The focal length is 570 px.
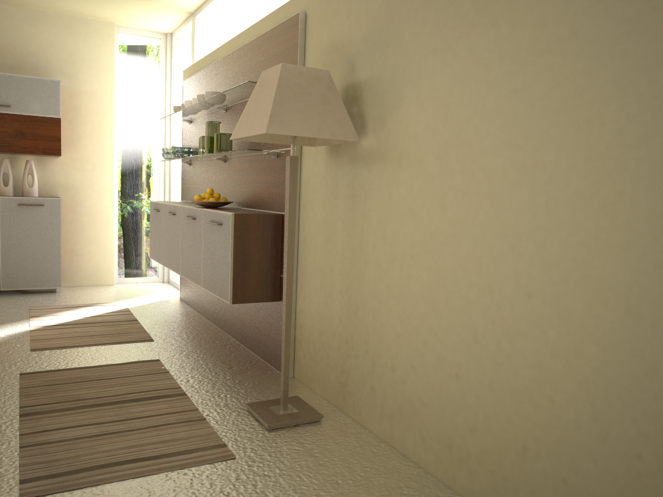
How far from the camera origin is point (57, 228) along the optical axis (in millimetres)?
6095

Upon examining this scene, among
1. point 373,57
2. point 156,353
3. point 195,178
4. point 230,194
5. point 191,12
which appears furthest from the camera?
point 191,12

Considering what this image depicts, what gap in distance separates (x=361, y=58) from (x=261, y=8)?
185 centimetres

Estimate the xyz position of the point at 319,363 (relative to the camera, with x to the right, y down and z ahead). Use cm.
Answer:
(-7, 67, 335)

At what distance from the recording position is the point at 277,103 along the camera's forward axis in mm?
2635

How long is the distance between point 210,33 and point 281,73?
3.24 metres

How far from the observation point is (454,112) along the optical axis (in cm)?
230

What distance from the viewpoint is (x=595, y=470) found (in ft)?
5.74

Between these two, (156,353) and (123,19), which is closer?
(156,353)

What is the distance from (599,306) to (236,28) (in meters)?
4.09

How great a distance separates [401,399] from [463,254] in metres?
0.79

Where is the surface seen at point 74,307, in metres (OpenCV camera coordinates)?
(-2.45, 0.56, 5.47)

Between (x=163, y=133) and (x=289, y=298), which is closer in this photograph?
(x=289, y=298)

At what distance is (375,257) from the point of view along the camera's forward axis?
9.24 feet

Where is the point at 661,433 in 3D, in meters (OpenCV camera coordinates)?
(0.90, 0.51, 1.57)

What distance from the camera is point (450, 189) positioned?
2.32 meters

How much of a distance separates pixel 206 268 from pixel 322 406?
1.38 meters

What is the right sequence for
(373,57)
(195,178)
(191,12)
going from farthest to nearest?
(191,12) → (195,178) → (373,57)

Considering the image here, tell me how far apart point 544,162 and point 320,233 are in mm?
1619

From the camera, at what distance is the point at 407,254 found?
258 cm

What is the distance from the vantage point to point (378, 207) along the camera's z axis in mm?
2787

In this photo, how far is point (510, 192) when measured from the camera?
6.69 ft

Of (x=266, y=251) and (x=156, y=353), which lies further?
(x=156, y=353)
